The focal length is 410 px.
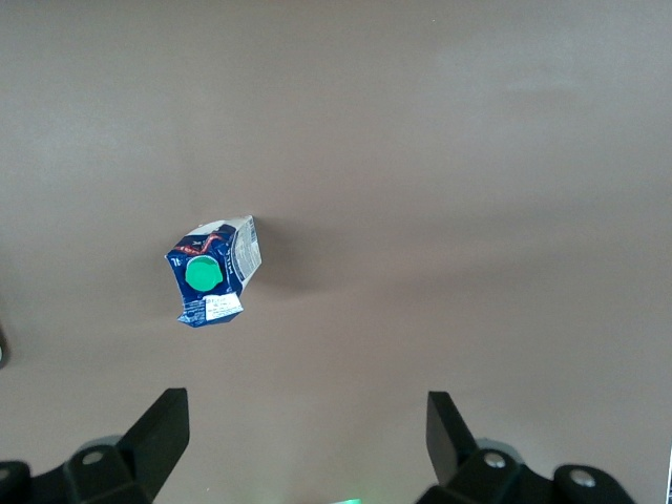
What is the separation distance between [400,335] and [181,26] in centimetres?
51.4

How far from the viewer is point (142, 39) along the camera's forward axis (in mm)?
500

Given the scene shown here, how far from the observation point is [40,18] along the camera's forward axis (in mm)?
486

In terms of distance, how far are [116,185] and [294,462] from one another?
50.2 cm

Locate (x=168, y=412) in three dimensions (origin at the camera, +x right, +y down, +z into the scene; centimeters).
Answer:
(-5.6, 5.2, 13.2)

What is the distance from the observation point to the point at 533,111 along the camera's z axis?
1.833ft

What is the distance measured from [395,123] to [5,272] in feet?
1.871

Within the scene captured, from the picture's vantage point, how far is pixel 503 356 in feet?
2.110

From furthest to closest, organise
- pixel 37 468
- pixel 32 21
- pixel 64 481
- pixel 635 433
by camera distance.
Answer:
pixel 635 433
pixel 37 468
pixel 32 21
pixel 64 481

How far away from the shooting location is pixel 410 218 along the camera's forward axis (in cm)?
58.0

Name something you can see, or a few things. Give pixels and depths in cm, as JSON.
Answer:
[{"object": "milk", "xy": [215, 273], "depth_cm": 39.0}]

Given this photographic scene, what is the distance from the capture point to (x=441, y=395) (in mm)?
137

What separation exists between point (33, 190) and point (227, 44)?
0.319 meters

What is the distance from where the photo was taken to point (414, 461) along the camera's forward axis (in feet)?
2.224

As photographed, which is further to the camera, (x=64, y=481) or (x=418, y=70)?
(x=418, y=70)

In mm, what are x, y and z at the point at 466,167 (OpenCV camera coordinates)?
(180, -121, 569)

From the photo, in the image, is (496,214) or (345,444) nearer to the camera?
(496,214)

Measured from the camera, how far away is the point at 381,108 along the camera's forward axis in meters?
0.542
